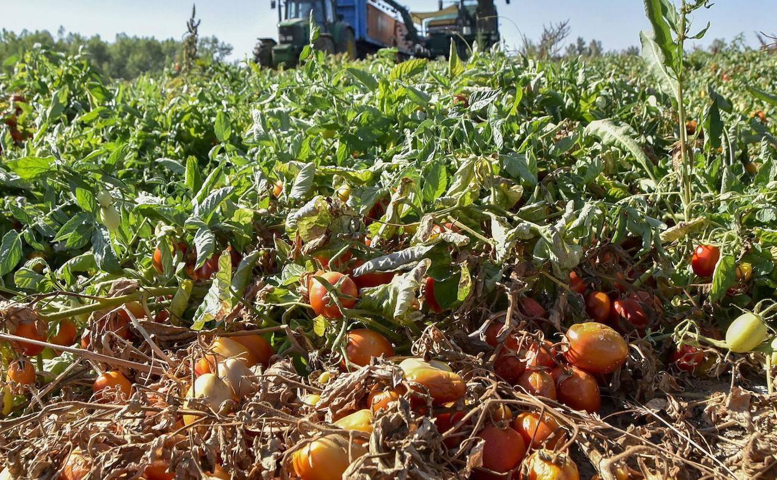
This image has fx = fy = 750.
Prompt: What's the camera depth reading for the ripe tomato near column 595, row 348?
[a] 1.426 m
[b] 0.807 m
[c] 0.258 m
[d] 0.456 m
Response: b

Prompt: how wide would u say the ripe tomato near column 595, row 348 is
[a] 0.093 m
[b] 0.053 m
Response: b

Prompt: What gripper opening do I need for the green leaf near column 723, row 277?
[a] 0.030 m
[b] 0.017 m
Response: a

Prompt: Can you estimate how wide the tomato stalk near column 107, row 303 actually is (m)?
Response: 0.009 m

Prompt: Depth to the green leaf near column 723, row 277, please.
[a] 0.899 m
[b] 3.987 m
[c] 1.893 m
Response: a

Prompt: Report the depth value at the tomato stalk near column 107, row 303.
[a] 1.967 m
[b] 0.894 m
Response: b

